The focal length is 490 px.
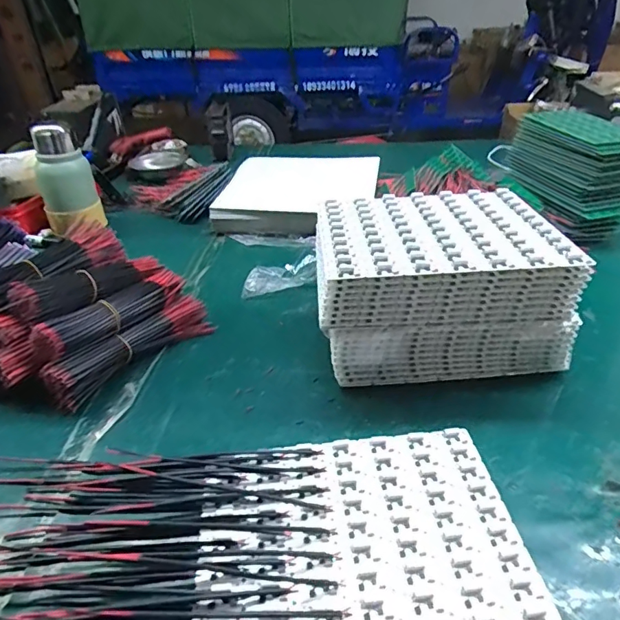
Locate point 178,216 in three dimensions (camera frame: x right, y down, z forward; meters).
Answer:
(-0.236, -0.169, 0.875)

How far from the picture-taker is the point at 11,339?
1.629 ft

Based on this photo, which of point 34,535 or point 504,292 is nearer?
point 34,535

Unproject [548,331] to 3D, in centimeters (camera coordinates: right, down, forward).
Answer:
(23.7, 2.2, 48.5)

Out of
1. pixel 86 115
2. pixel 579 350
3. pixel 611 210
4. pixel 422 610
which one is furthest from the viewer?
pixel 86 115

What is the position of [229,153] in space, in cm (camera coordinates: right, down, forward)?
(-19.2, -37.2, 115.9)

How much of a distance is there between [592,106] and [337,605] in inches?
44.81

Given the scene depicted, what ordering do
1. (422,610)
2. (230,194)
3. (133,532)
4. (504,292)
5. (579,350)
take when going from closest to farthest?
(422,610)
(133,532)
(504,292)
(579,350)
(230,194)

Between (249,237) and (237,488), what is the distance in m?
0.476

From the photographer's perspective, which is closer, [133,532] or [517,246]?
[133,532]

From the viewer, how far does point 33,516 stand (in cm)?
40.0

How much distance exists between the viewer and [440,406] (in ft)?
1.596

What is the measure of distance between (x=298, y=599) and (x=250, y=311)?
38.4 centimetres

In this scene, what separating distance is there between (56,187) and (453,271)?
25.58 inches

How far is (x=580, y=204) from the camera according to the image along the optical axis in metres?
0.746

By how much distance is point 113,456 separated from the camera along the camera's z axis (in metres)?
0.433

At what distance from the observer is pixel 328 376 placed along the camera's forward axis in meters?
0.535

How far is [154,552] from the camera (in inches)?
14.50

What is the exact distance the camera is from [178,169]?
1.047 m

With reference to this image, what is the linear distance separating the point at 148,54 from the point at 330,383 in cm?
240.4

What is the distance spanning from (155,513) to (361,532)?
0.166 meters

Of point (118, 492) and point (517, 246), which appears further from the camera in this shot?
point (517, 246)

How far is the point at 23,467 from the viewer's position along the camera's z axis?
444 mm
